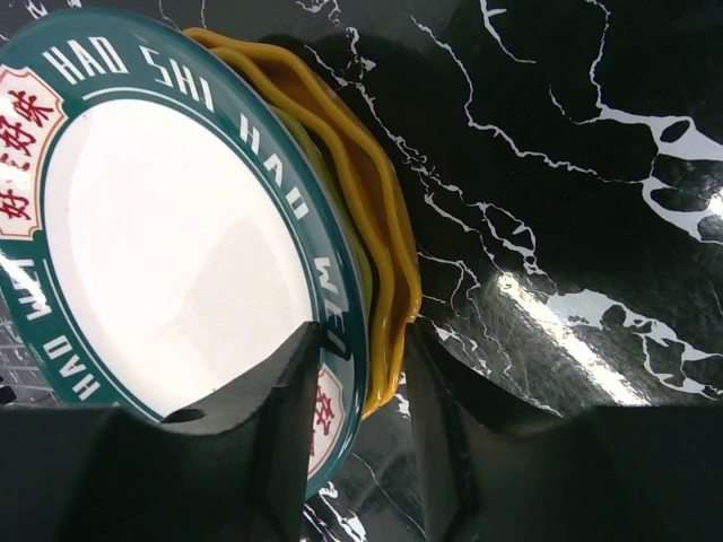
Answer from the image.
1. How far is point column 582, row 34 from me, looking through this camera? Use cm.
About 12.7 cm.
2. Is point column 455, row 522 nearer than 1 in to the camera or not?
No
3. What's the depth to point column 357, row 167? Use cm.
I'd estimate 15.5 cm.
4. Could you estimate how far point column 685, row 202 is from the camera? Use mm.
About 128 mm from the camera.
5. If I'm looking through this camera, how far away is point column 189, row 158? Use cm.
Depth: 15.4 cm.
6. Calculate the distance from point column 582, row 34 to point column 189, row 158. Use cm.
Straight line: 13.1 cm.
